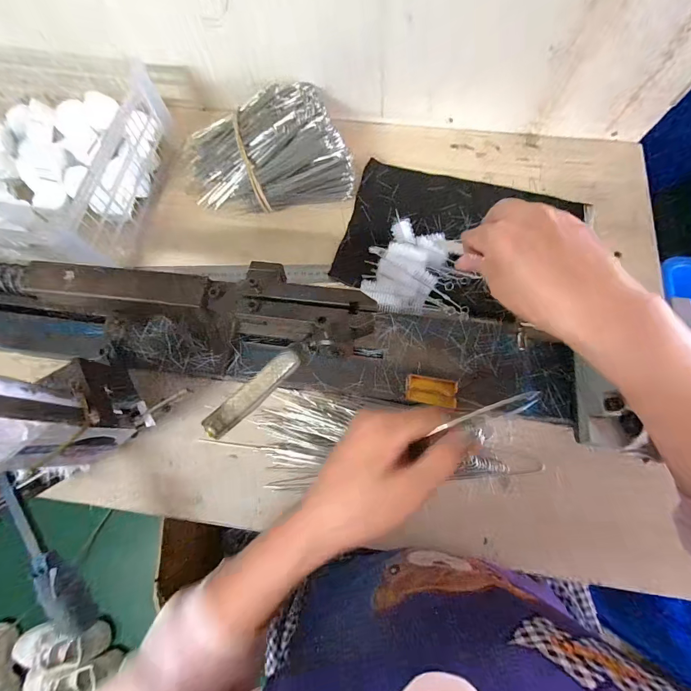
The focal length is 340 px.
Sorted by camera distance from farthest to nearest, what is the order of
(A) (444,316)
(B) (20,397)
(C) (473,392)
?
(A) (444,316) → (C) (473,392) → (B) (20,397)

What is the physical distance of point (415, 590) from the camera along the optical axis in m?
0.25

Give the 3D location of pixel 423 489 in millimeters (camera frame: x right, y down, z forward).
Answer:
(48, 88, 207)

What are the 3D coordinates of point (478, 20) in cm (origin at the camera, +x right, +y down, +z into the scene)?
(15.5, -37.8, 39.5)

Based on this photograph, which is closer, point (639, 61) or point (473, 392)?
point (473, 392)

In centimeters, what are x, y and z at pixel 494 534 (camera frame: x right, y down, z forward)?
(16.2, 20.5, 37.0)

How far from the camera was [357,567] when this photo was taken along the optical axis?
29.9 cm

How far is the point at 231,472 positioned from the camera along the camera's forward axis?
39.0 centimetres

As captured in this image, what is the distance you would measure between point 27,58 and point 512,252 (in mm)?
745

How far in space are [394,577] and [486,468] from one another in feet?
0.56

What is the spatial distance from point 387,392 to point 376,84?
0.43 meters

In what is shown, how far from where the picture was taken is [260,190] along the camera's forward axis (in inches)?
17.86

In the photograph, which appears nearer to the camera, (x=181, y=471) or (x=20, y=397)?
(x=20, y=397)

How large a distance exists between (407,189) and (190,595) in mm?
518

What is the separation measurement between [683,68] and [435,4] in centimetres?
31.5

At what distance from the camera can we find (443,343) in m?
0.39

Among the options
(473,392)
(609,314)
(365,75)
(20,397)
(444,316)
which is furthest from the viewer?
(365,75)

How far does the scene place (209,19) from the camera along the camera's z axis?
1.365 feet

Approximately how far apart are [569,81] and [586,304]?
1.414ft

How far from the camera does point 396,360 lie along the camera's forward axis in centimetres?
38.4

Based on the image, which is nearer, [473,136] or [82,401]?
[82,401]

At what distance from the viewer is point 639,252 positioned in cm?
45.9

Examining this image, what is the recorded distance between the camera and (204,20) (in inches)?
16.58
